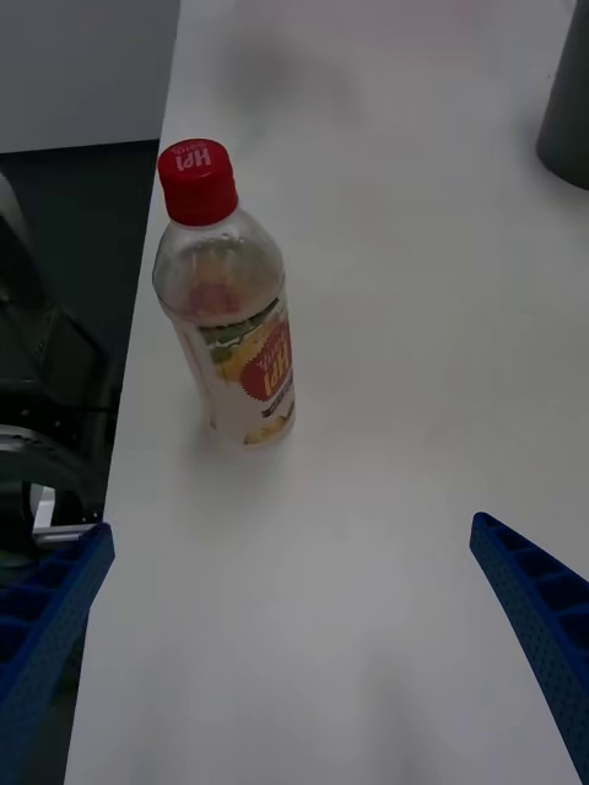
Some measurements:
What's the grasp width for the plastic bottle? Use mm.
61 millimeters

